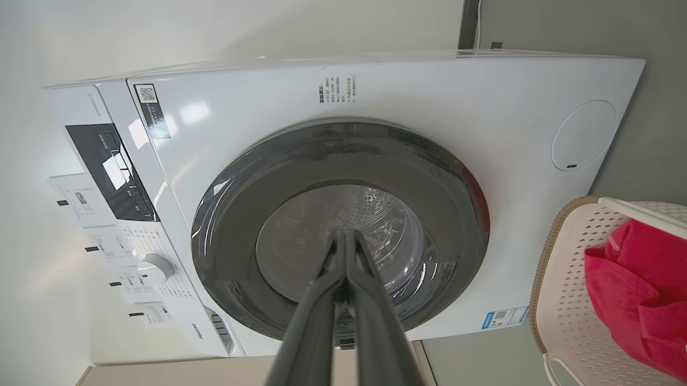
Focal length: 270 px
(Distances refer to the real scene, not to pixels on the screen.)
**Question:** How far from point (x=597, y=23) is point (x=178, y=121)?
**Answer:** around 75.4 cm

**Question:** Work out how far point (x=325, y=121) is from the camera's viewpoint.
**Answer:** around 35.7 cm

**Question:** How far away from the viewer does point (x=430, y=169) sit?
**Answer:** around 38.8 cm

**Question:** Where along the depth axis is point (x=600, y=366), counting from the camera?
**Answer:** around 41.8 cm

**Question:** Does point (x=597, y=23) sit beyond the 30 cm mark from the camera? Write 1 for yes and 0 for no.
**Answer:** 1

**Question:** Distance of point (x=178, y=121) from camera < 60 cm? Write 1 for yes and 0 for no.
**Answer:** 1

